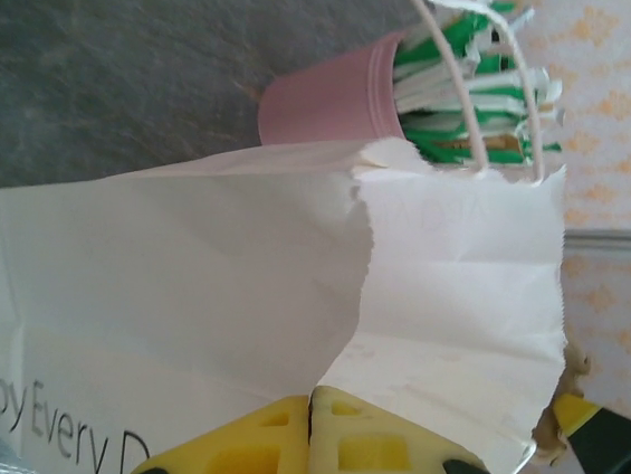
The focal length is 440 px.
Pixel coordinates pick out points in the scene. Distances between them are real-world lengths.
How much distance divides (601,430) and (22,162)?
1.477 ft

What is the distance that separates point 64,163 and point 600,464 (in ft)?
1.43

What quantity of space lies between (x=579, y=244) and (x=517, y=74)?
0.78 meters

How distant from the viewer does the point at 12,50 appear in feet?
0.94

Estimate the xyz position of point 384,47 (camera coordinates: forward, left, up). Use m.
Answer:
(0.312, -0.049, 0.133)

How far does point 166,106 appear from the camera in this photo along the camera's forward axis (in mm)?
357

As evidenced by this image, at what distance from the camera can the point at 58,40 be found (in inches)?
11.96

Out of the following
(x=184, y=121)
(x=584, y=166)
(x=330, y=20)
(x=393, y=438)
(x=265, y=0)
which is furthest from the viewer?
(x=584, y=166)

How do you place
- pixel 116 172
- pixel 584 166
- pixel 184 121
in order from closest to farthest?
pixel 116 172
pixel 184 121
pixel 584 166

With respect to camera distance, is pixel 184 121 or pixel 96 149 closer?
pixel 96 149

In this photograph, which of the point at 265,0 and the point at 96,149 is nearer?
the point at 96,149

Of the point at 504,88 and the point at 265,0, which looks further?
the point at 265,0

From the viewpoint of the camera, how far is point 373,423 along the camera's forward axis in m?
0.07

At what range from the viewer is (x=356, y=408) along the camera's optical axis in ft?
0.26

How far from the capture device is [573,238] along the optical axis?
94.6 centimetres

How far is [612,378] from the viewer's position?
783mm

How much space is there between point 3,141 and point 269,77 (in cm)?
23.1

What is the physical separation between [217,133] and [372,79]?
5.86 inches

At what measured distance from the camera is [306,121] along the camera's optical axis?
14.62 inches

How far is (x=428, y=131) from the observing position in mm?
348

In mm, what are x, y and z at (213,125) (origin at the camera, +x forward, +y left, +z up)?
(387, 89, 97)

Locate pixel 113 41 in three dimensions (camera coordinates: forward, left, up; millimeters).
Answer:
(328, 151, 145)
